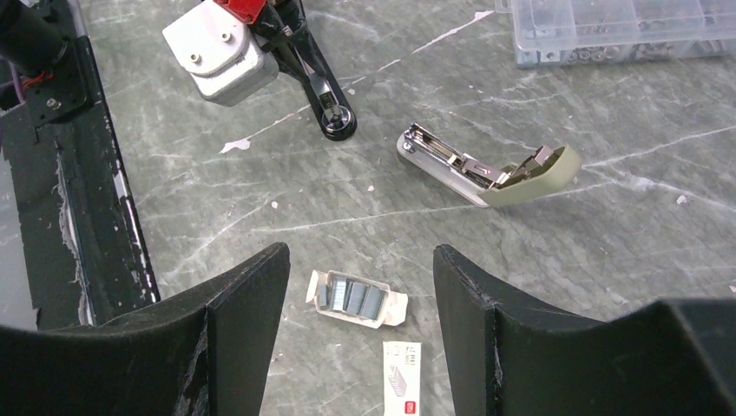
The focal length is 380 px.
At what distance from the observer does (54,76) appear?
0.449m

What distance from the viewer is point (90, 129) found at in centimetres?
42.6

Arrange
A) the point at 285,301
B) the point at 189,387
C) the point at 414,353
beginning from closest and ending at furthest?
the point at 189,387
the point at 414,353
the point at 285,301

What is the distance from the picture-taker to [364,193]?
357 mm

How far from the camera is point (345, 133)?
0.373m

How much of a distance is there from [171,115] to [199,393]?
41.7 cm

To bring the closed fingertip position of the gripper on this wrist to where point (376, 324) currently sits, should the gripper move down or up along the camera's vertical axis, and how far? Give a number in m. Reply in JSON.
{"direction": "down", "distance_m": 0.079}

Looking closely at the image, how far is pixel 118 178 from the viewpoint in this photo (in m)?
0.401

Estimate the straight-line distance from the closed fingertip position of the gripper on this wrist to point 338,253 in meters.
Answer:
0.196

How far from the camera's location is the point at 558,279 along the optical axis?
0.309m

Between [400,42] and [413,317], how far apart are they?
0.286 metres

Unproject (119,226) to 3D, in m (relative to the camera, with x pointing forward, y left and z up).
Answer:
(0.381, 0.260, -0.021)

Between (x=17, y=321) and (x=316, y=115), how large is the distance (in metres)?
0.351

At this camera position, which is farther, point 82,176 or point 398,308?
point 82,176

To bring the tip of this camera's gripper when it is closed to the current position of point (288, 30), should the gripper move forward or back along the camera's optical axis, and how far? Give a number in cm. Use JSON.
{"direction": "forward", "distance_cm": 7.0}

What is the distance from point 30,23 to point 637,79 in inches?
25.24

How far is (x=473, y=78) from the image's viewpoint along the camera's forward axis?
380 millimetres

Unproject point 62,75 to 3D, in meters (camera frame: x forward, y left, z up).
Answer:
(0.448, 0.376, 0.157)

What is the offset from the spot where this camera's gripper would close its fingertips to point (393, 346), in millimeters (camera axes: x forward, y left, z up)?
(144, -20, -91)

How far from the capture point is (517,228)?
0.327m

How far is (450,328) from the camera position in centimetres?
11.9

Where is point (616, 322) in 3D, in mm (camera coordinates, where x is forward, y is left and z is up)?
(42, -27, -13)

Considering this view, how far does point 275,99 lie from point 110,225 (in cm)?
21.4

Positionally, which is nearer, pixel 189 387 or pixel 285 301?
pixel 189 387

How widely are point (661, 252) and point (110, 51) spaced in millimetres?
630

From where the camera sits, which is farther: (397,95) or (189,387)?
(397,95)

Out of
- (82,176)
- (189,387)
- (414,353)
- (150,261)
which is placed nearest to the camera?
(189,387)
